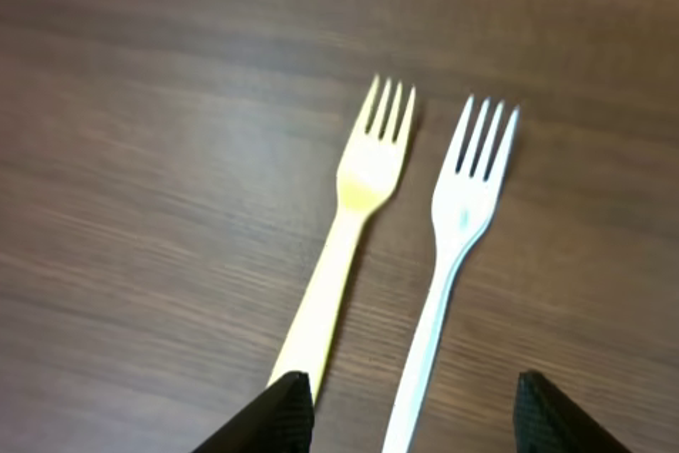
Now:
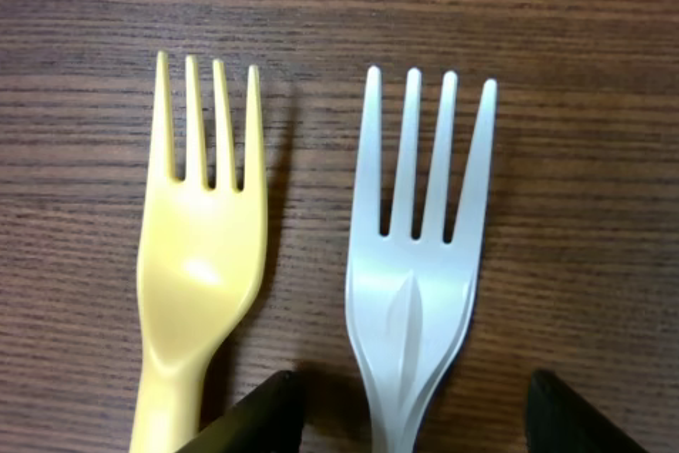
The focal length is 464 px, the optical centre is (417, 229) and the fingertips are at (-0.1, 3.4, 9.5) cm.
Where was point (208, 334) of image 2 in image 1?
[369, 205]
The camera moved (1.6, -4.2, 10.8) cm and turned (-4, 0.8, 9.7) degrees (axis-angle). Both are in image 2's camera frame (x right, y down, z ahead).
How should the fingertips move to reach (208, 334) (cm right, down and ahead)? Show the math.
Match in image 1: (369, 205)
Lens distortion: small
With the camera's turn undone = (369, 205) rotated by (4, -0.8, -9.7) degrees = (356, 182)
Disparity in y = 182 − 334 = -152 px
Pixels from centre = 182 − 229 = -47 px
Depth = (focal length × move down − pixels from centre × move ahead) ÷ disparity = (464 × (-4.2) − (-47) × 10.8) ÷ (-152) = (-1948.8 − (-507.6)) ÷ (-152) = -1441.2 ÷ (-152) = 9.5 cm
Right of the camera = (x − centre x) × depth ÷ focal length = (208 − 417) × 9.5 ÷ 464 = -4.3 cm
Down from the camera = (y − centre y) × depth ÷ focal length = (334 − 229) × 9.5 ÷ 464 = 2.1 cm
Offset = (right, down, depth) − fingertips = (-4.3, 2.1, 9.5) − (-0.1, 3.4, 9.5) = (-4.2, -1.3, 0.0) cm
Between the fingers? maybe
